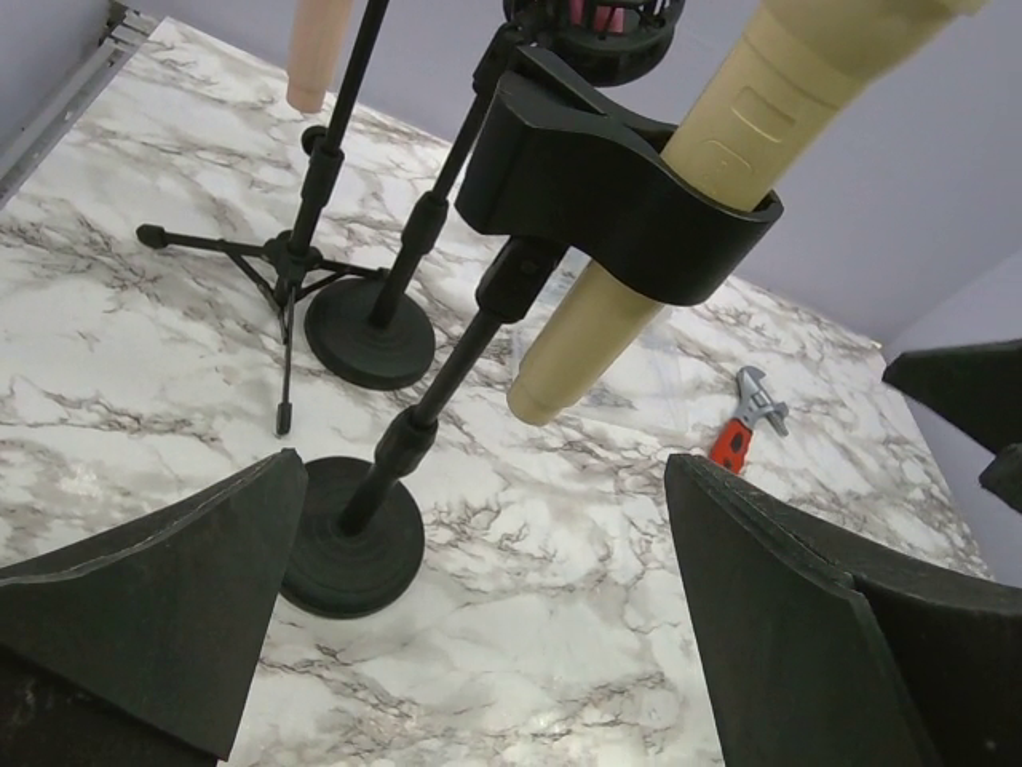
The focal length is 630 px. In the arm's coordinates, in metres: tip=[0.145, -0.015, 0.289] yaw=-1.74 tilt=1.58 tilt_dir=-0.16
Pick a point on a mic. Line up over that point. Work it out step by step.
Mic: pixel (612, 40)
Going straight down, the gripper lands at: (271, 720)
Gap right in the image: about 0.058 m
Gap up in the image: about 0.286 m
Image right, in the arm's axes = (cos(yaw), sin(yaw)) = (cos(-1.74), sin(-1.74)) = (-0.168, -0.986)
Image up, in the arm's axes = (-sin(yaw), cos(yaw)) = (0.986, -0.168)
Move = gap right * image right + gap up * image up = 0.058 * (-0.168, -0.986) + 0.286 * (0.986, -0.168) = (0.272, -0.105) m
Goal = tip + move = (0.145, -0.015) + (0.272, -0.105) = (0.417, -0.120) m
Length of the move = sqrt(0.272^2 + (-0.105)^2) = 0.292 m
Lined up already (within 0.02 m)? 0.292 >= 0.02, so no
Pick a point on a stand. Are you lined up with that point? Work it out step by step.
Stand: pixel (293, 256)
Going straight down, the gripper lands at: (271, 720)
Gap right in the image: about -0.067 m, after correcting for the viewing angle (in raw pixels, the point is right of the landing spot)
Gap up in the image: about 0.278 m
Image right, in the arm's axes = (cos(yaw), sin(yaw)) = (cos(-1.74), sin(-1.74)) = (-0.168, -0.986)
Image up, in the arm's axes = (-sin(yaw), cos(yaw)) = (0.986, -0.168)
Move = gap right * image right + gap up * image up = -0.067 * (-0.168, -0.986) + 0.278 * (0.986, -0.168) = (0.285, 0.019) m
Goal = tip + move = (0.145, -0.015) + (0.285, 0.019) = (0.430, 0.004) m
Length of the move = sqrt(0.285^2 + 0.019^2) = 0.286 m
Lined up (within 0.02 m)? 0.286 >= 0.02, so no
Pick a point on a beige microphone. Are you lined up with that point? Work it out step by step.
Beige microphone: pixel (310, 67)
Going straight down, the gripper lands at: (271, 720)
Gap right in the image: about -0.093 m, after correcting for the viewing angle (in raw pixels, the point is right of the landing spot)
Gap up in the image: about 0.350 m
Image right, in the arm's axes = (cos(yaw), sin(yaw)) = (cos(-1.74), sin(-1.74)) = (-0.168, -0.986)
Image up, in the arm's axes = (-sin(yaw), cos(yaw)) = (0.986, -0.168)
Move = gap right * image right + gap up * image up = -0.093 * (-0.168, -0.986) + 0.350 * (0.986, -0.168) = (0.361, 0.033) m
Goal = tip + move = (0.145, -0.015) + (0.361, 0.033) = (0.506, 0.018) m
Length of the move = sqrt(0.361^2 + 0.033^2) = 0.363 m
Lined up (within 0.02 m)? 0.363 >= 0.02, so no
